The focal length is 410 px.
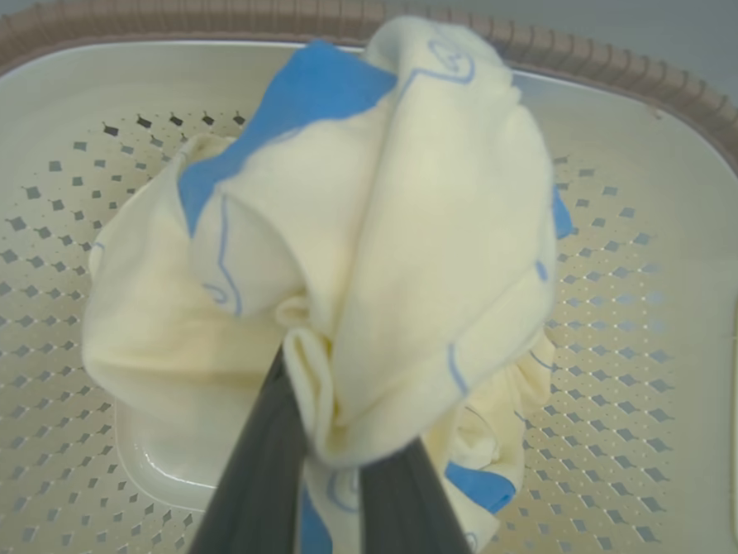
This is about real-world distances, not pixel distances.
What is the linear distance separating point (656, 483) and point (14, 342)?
263 mm

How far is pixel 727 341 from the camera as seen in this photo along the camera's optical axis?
0.145 metres

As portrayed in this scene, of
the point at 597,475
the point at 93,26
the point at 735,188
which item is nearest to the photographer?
the point at 93,26

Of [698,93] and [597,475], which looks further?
[597,475]

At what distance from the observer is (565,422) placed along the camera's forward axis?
7.75 inches

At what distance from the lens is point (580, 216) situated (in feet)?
0.609

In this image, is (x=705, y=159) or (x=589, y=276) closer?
(x=705, y=159)

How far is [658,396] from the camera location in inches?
6.44

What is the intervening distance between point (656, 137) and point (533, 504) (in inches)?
6.35

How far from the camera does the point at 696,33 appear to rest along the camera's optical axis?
0.173 metres

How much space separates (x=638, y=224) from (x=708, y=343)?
1.90 inches

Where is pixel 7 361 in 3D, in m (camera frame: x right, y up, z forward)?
(-0.153, -0.036, 0.157)

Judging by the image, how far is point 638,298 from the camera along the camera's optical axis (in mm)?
171

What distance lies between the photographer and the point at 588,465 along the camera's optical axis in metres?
0.183

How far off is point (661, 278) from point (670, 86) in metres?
0.070

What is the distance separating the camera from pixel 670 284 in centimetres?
16.0

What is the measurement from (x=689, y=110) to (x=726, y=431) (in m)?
0.107

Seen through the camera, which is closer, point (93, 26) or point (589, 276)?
point (93, 26)

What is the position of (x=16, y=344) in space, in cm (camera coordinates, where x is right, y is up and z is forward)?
(-15.2, -3.0, 16.1)

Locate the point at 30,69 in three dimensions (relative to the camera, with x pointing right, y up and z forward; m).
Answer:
(-0.112, 0.069, 0.119)

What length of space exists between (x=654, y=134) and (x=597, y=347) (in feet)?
0.299

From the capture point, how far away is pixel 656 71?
130 millimetres

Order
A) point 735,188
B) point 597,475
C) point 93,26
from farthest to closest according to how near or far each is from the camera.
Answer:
point 597,475 > point 735,188 > point 93,26
